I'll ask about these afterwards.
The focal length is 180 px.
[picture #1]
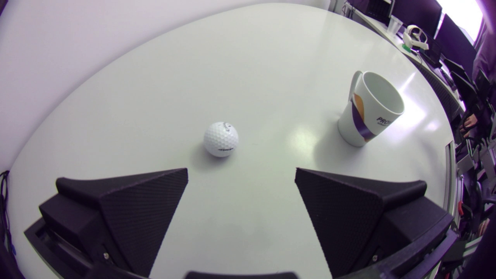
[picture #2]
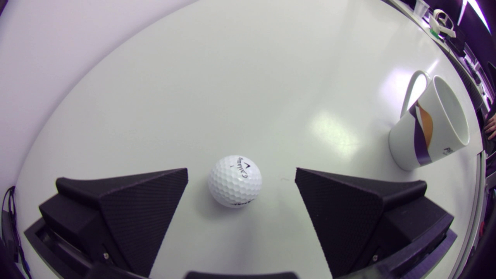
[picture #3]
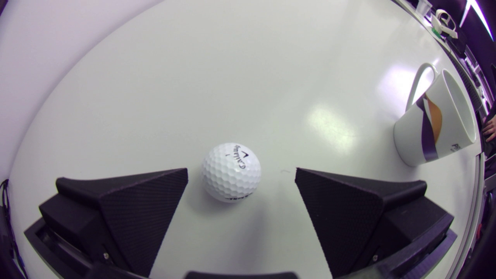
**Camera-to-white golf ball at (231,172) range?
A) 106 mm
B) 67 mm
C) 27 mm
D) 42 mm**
A

